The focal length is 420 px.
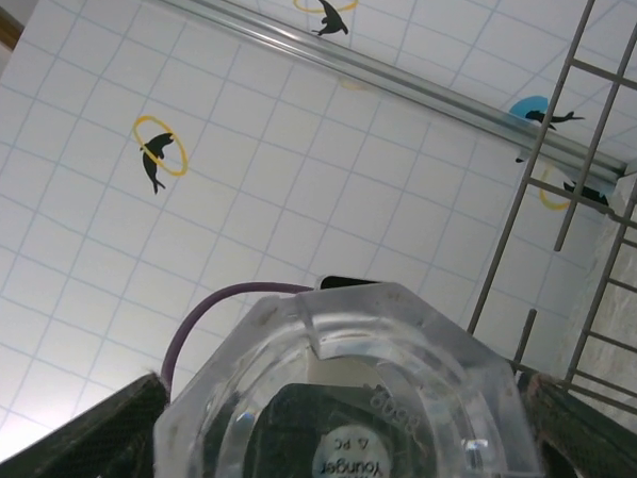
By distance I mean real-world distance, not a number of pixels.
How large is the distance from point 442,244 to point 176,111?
0.470 m

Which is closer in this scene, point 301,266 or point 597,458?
point 597,458

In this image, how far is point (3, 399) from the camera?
2.070 ft

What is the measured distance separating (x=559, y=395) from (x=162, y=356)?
64.3cm

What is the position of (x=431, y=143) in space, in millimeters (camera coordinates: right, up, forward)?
(181, 153, 661)

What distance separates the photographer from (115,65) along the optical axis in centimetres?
67.2

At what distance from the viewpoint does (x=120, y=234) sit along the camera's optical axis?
651 millimetres

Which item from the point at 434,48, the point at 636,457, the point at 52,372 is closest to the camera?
the point at 636,457

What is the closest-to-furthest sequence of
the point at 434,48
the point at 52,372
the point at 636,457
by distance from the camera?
the point at 636,457, the point at 434,48, the point at 52,372

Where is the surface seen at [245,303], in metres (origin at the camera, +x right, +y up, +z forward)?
(-0.111, -0.100, 0.641)

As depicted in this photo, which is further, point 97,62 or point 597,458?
point 97,62

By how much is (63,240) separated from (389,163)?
1.709ft

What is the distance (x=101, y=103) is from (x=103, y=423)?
71.2cm

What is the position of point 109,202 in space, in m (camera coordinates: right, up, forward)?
(-0.325, 0.056, 0.655)

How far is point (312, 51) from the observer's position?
650mm

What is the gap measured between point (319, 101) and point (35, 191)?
1.525ft

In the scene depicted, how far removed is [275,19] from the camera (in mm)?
646

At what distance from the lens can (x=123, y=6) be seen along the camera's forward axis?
0.680 metres

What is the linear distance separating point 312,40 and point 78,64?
0.376 meters

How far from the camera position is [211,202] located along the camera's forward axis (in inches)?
25.79

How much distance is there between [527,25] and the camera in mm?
455

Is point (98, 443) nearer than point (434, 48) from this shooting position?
Yes

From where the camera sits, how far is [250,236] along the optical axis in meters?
0.651
